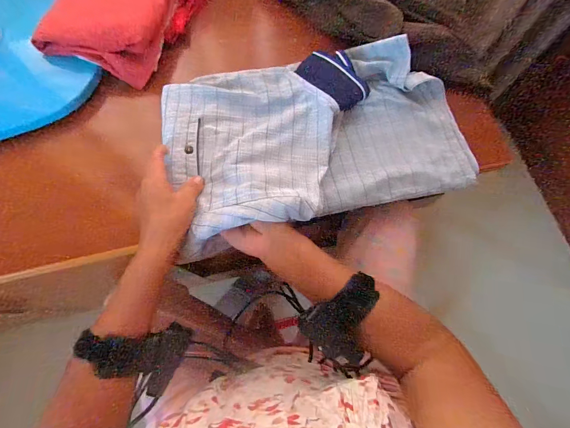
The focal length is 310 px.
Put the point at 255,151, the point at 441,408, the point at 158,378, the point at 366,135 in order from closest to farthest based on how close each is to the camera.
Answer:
the point at 441,408
the point at 158,378
the point at 255,151
the point at 366,135

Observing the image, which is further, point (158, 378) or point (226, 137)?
point (226, 137)

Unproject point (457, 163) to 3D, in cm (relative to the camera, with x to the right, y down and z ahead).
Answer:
(24.8, -7.2, 44.5)

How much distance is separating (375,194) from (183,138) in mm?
273

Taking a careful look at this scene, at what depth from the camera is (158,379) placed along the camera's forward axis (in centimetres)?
33.2

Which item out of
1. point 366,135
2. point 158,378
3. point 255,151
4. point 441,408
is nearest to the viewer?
point 441,408

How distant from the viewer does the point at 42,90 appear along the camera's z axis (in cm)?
55.1

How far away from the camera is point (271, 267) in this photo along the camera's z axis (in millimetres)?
377

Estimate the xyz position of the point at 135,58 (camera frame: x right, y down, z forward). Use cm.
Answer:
(-21.6, -22.4, 44.9)

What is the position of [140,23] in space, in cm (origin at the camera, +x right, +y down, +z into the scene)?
(-20.7, -27.2, 44.4)

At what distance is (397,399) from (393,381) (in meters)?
0.016

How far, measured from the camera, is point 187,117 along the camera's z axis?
0.427 meters

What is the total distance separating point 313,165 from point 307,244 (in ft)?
0.389

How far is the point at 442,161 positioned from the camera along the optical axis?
45.0 cm

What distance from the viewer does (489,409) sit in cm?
25.7

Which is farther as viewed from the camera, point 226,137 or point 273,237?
point 226,137

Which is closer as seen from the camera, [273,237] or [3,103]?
[273,237]

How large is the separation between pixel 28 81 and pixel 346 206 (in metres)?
0.589

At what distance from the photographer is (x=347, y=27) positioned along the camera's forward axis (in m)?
0.585

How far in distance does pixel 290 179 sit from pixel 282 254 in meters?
0.100

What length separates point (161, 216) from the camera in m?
0.337

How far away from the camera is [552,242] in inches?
13.41

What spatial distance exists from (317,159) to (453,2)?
727 millimetres
